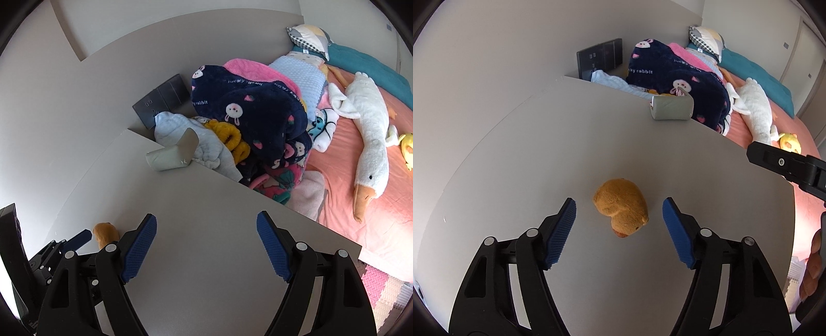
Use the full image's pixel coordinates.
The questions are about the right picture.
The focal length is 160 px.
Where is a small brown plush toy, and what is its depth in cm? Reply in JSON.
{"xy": [621, 208], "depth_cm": 11.1}
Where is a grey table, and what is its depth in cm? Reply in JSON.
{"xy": [541, 160], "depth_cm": 16.3}
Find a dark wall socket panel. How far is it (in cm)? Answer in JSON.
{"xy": [599, 57], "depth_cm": 31.9}
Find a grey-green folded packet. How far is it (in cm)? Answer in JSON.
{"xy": [671, 108], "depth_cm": 18.7}
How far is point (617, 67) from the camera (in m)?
0.40
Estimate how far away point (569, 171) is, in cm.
15.7
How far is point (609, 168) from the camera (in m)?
0.16
